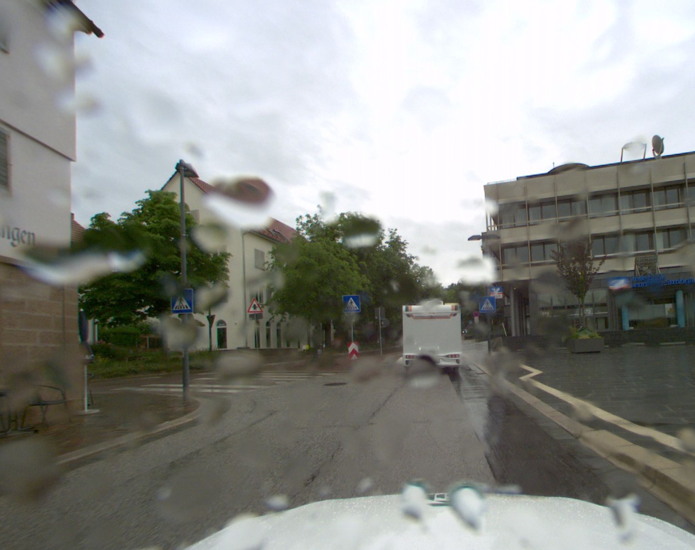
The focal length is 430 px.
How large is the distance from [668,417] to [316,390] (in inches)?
351

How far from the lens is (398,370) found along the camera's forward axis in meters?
18.1

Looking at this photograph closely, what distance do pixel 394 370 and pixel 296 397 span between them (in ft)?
26.4

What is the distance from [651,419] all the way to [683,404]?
53.7 inches

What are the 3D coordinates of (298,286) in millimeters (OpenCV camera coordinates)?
(-2225, 586, 21685)

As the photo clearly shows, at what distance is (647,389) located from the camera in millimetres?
8013

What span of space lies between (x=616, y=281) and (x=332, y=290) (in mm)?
21202

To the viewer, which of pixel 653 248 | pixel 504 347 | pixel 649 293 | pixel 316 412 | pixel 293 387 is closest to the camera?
pixel 316 412

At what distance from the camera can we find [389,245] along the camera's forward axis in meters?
46.4

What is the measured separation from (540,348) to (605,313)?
838 cm

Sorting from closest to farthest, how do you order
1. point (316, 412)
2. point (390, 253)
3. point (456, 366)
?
point (316, 412) < point (456, 366) < point (390, 253)

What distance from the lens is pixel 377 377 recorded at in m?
15.4

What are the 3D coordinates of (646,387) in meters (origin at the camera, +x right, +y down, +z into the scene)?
(6.62, 2.43, 8.32)

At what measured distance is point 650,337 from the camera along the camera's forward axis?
71.2 feet

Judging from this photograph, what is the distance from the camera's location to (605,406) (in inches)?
268

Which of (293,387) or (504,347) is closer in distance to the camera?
(293,387)

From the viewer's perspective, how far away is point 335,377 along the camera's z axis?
15.9m

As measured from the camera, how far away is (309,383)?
14.4 meters

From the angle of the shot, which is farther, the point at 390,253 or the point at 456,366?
the point at 390,253

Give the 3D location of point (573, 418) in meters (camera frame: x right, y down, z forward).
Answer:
(3.65, 2.29, 6.26)

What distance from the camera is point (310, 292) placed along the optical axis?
23.9 meters

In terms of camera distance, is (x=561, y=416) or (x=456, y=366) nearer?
(x=561, y=416)

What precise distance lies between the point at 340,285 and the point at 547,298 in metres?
17.7
